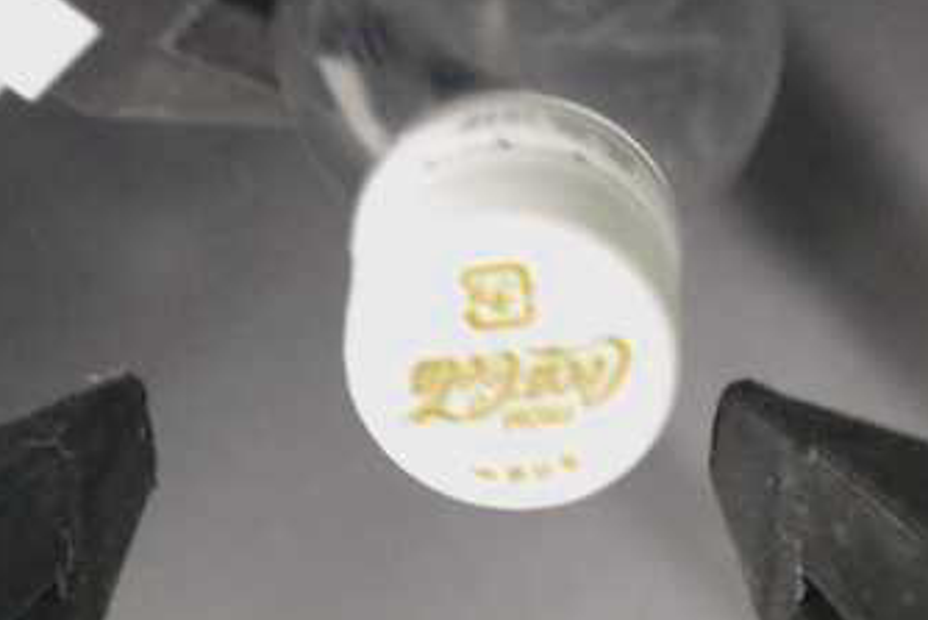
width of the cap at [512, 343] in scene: 2.9 centimeters.
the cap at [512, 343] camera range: 16.1 centimeters.
